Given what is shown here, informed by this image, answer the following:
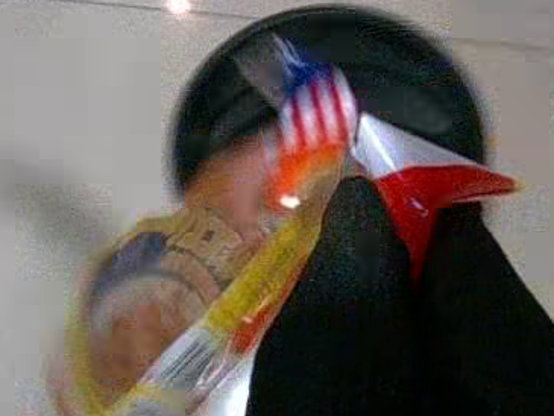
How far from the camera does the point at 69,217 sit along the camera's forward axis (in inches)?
29.96

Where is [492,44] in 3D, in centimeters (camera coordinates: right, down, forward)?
(28.4, -21.5, 76.3)

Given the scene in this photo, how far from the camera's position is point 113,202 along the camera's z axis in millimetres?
759

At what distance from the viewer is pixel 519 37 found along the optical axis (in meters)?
0.763

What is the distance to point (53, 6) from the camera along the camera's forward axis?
33.77 inches

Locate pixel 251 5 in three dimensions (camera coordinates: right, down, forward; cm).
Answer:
(-3.5, -27.5, 81.9)

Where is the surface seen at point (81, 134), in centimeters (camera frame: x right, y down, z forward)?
(-24.3, -9.4, 79.5)

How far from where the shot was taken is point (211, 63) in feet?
1.586

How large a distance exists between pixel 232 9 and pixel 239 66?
35.2 cm

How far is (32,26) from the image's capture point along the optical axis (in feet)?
2.796

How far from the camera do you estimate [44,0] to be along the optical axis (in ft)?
2.826

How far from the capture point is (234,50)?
493mm

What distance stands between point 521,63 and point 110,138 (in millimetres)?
535

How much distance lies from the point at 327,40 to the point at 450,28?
0.312 meters

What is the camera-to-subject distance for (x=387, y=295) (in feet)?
0.219
